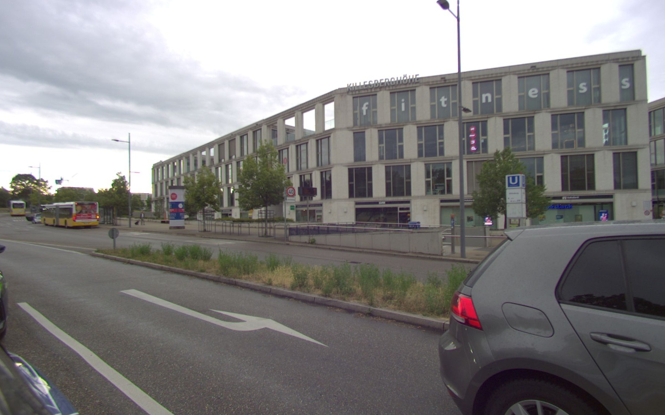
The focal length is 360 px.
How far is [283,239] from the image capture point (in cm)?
2325

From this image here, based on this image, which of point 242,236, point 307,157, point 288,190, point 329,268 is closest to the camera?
point 329,268

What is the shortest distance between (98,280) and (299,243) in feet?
42.8

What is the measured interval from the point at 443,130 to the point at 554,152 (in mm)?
10511

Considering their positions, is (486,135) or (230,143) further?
(230,143)

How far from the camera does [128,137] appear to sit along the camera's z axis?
1538 inches

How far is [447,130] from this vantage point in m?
37.4

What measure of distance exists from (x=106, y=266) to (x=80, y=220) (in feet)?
121

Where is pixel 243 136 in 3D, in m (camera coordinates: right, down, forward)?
(-14.41, -11.23, 57.93)

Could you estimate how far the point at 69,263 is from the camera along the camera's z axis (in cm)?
1113

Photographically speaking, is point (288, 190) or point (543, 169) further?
point (543, 169)

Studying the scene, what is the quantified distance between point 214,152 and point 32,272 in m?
59.6

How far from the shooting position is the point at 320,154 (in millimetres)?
43418

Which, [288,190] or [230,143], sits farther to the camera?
[230,143]

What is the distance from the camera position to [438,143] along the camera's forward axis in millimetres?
38007

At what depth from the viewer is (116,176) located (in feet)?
146

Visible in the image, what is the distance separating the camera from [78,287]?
7.18 meters

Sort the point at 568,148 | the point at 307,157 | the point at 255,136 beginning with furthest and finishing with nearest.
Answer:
the point at 255,136 > the point at 307,157 > the point at 568,148

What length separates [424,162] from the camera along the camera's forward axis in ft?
125

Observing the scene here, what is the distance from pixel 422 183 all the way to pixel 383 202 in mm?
4517

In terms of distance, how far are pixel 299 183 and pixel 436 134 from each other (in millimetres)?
18021

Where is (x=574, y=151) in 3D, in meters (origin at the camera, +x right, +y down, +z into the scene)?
(22.84, -5.13, 34.19)

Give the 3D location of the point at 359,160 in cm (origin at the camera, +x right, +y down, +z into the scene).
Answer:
(303, -519, 4042)
